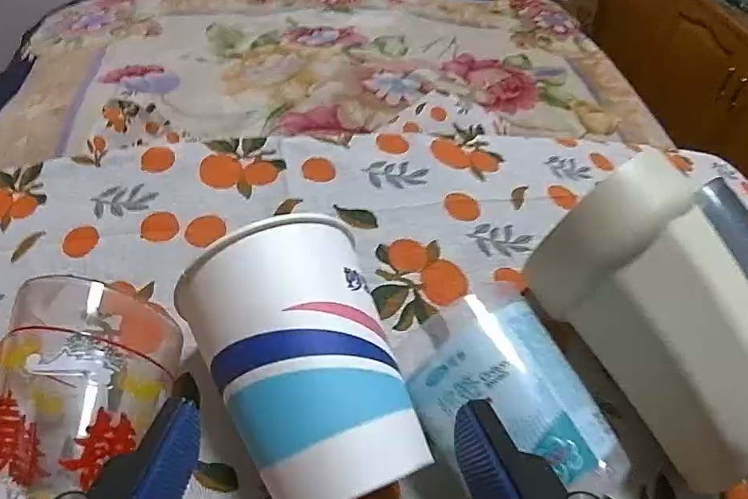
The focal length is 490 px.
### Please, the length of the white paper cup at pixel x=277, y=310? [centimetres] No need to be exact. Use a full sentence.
The true length of the white paper cup at pixel x=277, y=310, not its pixel size, is 9 centimetres.

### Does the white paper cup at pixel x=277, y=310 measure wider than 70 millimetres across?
No.

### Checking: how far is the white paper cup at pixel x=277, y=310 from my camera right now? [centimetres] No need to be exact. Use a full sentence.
The white paper cup at pixel x=277, y=310 lies at roughly 14 centimetres from the camera.

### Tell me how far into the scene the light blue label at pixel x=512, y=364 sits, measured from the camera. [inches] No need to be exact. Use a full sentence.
In camera coordinates, the light blue label at pixel x=512, y=364 has a depth of 6 inches.

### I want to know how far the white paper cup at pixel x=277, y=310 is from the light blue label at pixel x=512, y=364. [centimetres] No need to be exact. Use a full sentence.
The estimated distance from the light blue label at pixel x=512, y=364 to the white paper cup at pixel x=277, y=310 is 7 centimetres.

